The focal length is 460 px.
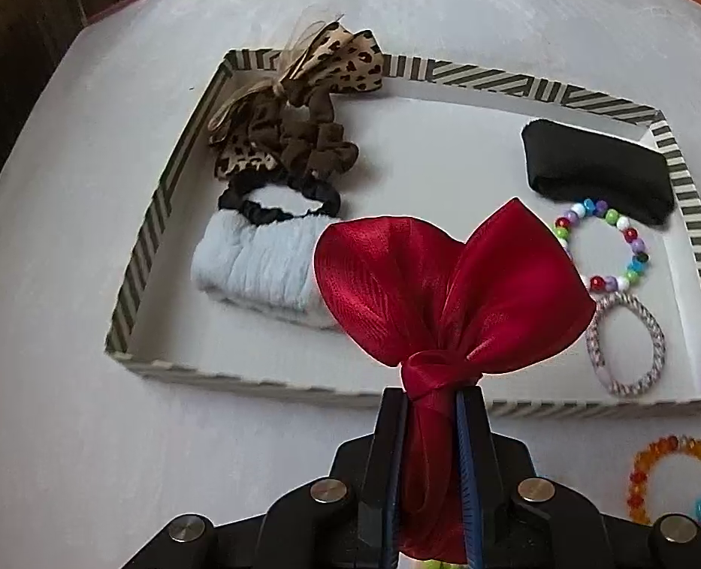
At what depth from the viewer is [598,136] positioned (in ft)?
0.872

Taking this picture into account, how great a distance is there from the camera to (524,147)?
297mm

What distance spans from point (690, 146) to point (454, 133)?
0.727 feet

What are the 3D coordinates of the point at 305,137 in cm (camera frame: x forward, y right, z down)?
(26.5, -2.9, -8.6)

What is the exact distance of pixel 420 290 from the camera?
0.403ft

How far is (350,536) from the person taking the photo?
7.5 cm

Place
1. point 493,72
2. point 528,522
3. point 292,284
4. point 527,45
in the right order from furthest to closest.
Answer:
point 527,45 → point 493,72 → point 292,284 → point 528,522

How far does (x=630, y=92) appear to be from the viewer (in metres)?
0.318

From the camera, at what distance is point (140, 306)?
0.228 meters

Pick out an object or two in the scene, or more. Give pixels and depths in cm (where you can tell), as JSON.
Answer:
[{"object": "red satin bow", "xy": [457, 282], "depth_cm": 12.3}, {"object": "orange-and-yellow bead bracelet", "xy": [678, 481]}, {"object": "multicoloured bead bracelet", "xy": [607, 248]}, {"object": "pink spiral hair tie", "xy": [629, 342]}, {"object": "striped tray", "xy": [690, 200], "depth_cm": 24.3}, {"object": "leopard-print scrunchie", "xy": [284, 124], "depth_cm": 27.9}]

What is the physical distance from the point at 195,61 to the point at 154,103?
4.8cm

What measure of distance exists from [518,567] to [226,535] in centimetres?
5.3

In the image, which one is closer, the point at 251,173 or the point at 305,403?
the point at 305,403

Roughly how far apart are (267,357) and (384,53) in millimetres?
212

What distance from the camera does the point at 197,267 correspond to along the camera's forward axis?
21.6 cm

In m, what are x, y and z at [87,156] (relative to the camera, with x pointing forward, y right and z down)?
(0.298, -0.201, -0.093)

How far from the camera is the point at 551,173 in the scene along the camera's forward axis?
0.853 ft
